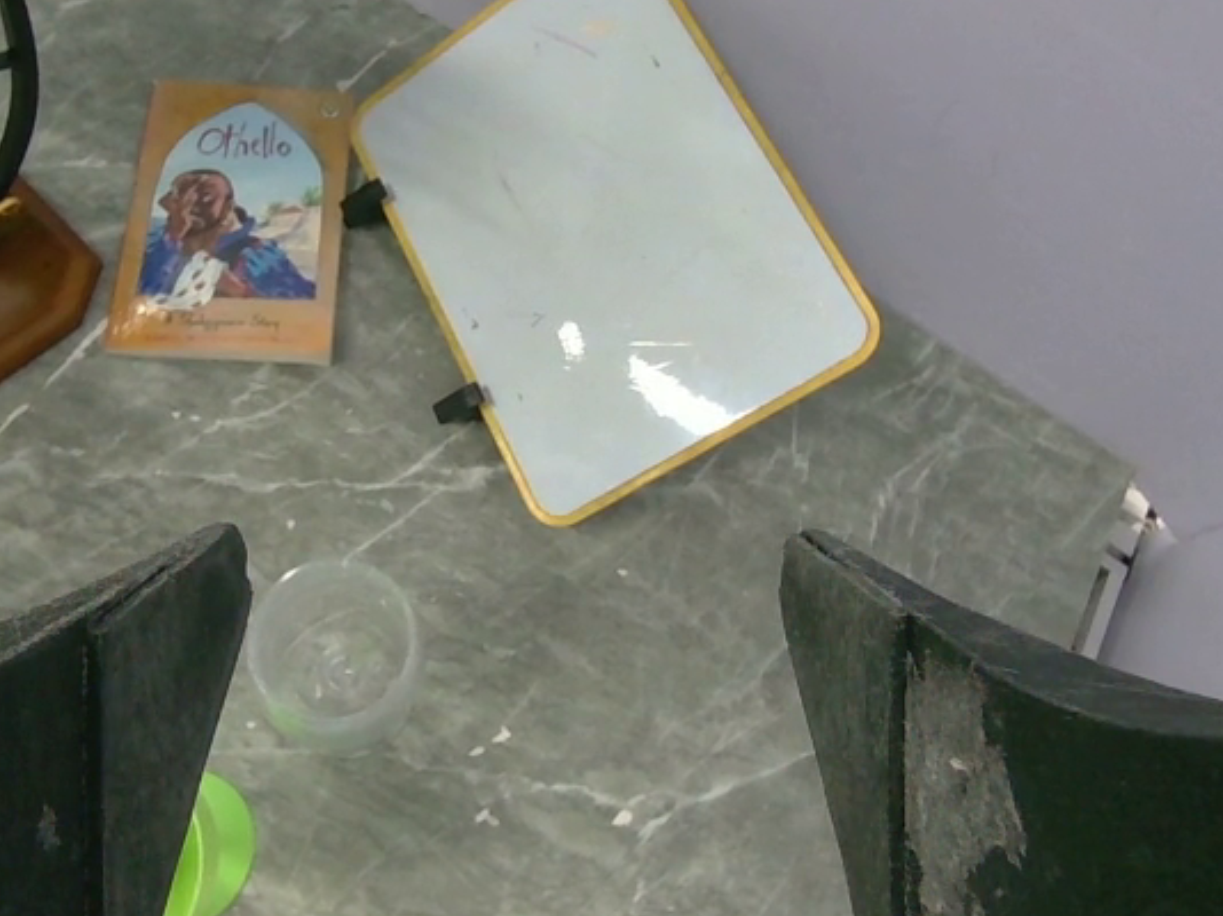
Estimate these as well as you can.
* **width of the white board:** 209mm.
